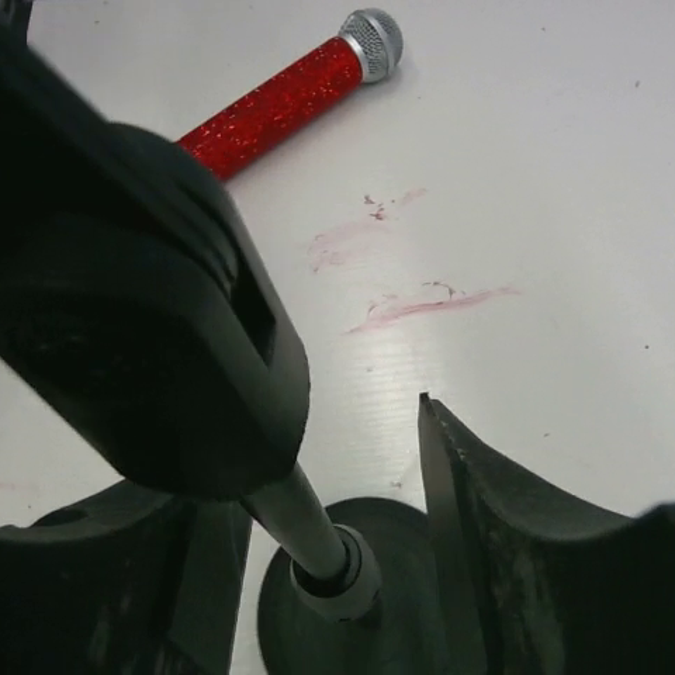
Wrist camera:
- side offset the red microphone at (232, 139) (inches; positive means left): 3.2
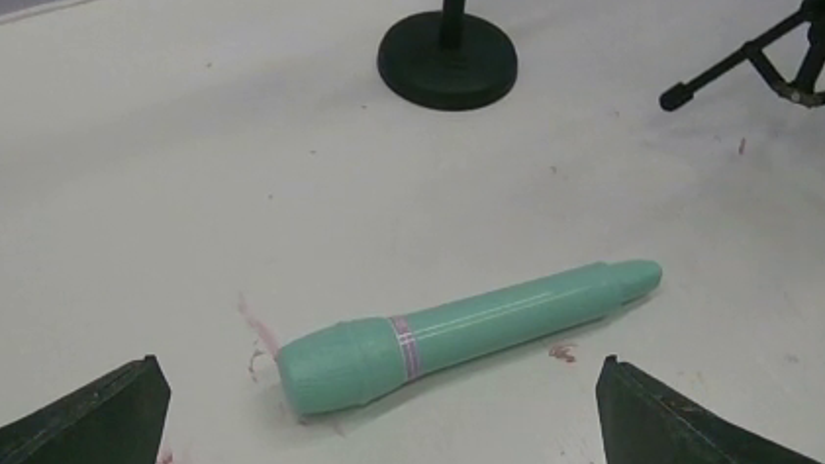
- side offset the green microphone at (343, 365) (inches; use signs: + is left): 1.1
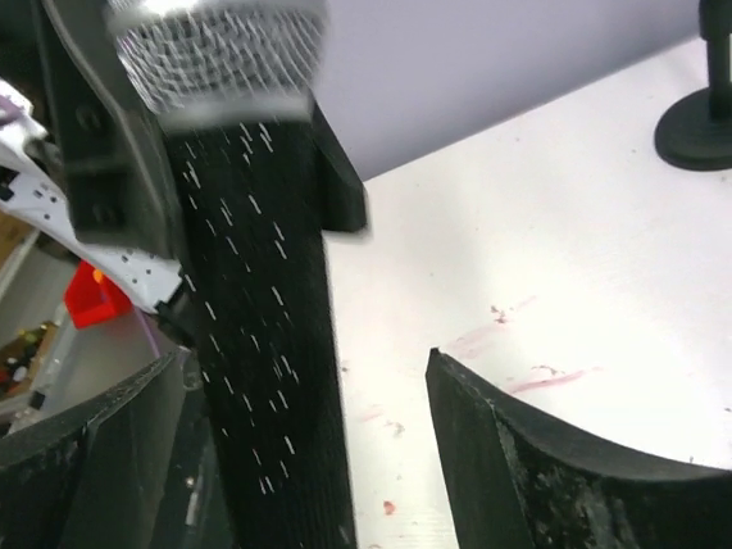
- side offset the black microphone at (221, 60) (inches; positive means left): 0.7
